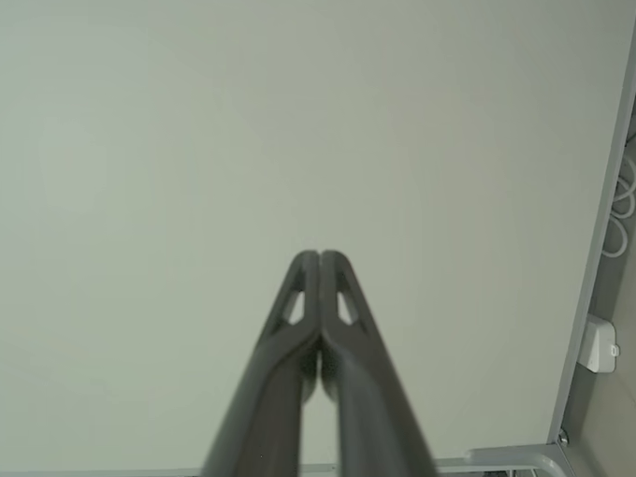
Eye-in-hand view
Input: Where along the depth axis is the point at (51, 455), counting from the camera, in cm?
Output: Somewhere near 91.1 centimetres.
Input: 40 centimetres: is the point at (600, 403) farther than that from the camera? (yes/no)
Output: Yes.
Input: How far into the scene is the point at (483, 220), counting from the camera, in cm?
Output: That's 70.2 centimetres.
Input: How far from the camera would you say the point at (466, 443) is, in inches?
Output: 35.8 inches.
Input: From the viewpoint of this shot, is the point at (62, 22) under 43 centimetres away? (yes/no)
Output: No.
